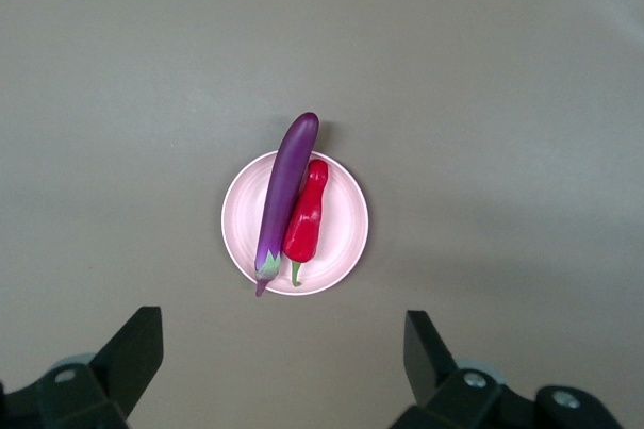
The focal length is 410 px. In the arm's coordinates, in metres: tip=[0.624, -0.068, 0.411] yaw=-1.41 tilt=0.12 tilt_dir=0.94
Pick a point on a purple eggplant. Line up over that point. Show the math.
Purple eggplant: pixel (298, 142)
Where the gripper would land: (327, 221)
Error right in the image ≈ -0.031 m
Error up in the image ≈ 0.104 m
Image right, in the arm's axes = (cos(yaw), sin(yaw)) = (cos(-1.41), sin(-1.41)) = (0.160, -0.987)
Image up, in the arm's axes = (-sin(yaw), cos(yaw)) = (0.987, 0.160)
Move = error right · image right + error up · image up = -0.031 · (0.160, -0.987) + 0.104 · (0.987, 0.160) = (0.098, 0.047) m
Target = tip + move = (0.624, -0.068) + (0.098, 0.047) = (0.722, -0.021) m
Distance to move = √(0.098² + 0.047²) = 0.109 m
Lined up before moving (within 0.02 m)? 0.109 ≥ 0.02, so no
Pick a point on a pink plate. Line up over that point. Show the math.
Pink plate: pixel (343, 236)
Where the gripper would land: (327, 221)
Error right in the image ≈ 0.022 m
Error up in the image ≈ -0.022 m
Image right, in the arm's axes = (cos(yaw), sin(yaw)) = (cos(-1.41), sin(-1.41)) = (0.160, -0.987)
Image up, in the arm's axes = (-sin(yaw), cos(yaw)) = (0.987, 0.160)
Move = error right · image right + error up · image up = 0.022 · (0.160, -0.987) + (-0.022) · (0.987, 0.160) = (-0.018, -0.025) m
Target = tip + move = (0.624, -0.068) + (-0.018, -0.025) = (0.606, -0.093) m
Distance to move = √((-0.018)² + (-0.025)²) = 0.031 m
Lined up before moving (within 0.02 m)? 0.031 ≥ 0.02, so no
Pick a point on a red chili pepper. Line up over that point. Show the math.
Red chili pepper: pixel (300, 240)
Where the gripper would land: (327, 221)
Error right in the image ≈ -0.032 m
Error up in the image ≈ -0.018 m
Image right, in the arm's axes = (cos(yaw), sin(yaw)) = (cos(-1.41), sin(-1.41)) = (0.160, -0.987)
Image up, in the arm's axes = (-sin(yaw), cos(yaw)) = (0.987, 0.160)
Move = error right · image right + error up · image up = -0.032 · (0.160, -0.987) + (-0.018) · (0.987, 0.160) = (-0.023, 0.029) m
Target = tip + move = (0.624, -0.068) + (-0.023, 0.029) = (0.601, -0.039) m
Distance to move = √((-0.023)² + 0.029²) = 0.037 m
Lined up before moving (within 0.02 m)? 0.037 ≥ 0.02, so no
